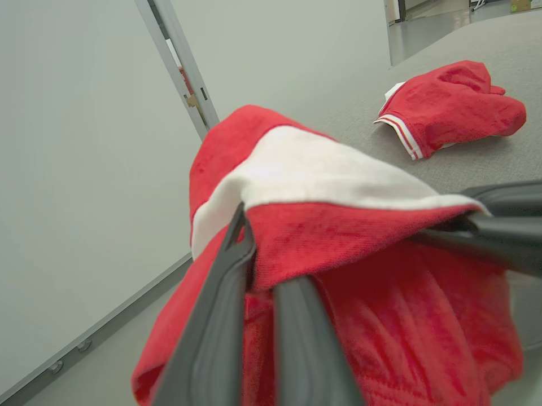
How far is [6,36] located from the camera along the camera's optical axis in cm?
47.7

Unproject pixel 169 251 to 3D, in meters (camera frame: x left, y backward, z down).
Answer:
(0.306, -0.821, 0.147)

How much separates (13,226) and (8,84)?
0.304 m

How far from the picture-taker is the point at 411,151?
406 millimetres

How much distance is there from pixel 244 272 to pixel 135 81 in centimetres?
73.8

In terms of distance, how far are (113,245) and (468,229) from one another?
0.791 meters

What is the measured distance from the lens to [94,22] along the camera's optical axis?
22.32 inches

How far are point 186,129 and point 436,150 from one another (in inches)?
23.92

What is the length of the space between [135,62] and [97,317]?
68.1 cm

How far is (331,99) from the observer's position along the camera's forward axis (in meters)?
1.094

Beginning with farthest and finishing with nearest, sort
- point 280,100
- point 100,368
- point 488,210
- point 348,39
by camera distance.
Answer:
point 348,39 → point 280,100 → point 100,368 → point 488,210

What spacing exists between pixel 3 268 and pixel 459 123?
90.0 cm

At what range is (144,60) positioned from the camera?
65.3 cm

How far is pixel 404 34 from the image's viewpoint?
2946mm

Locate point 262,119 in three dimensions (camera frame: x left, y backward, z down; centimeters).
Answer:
(0.4, -11.9, -3.6)

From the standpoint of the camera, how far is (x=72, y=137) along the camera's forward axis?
59.5cm

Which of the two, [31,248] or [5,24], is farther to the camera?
[31,248]

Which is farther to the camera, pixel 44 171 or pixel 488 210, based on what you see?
pixel 44 171

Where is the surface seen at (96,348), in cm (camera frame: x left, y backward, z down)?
(49.4, -75.4, 41.6)

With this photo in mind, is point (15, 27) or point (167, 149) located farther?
point (167, 149)

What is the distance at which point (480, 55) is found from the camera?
63.3 cm

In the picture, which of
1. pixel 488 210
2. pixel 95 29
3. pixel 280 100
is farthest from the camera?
pixel 280 100

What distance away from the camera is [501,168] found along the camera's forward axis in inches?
13.94
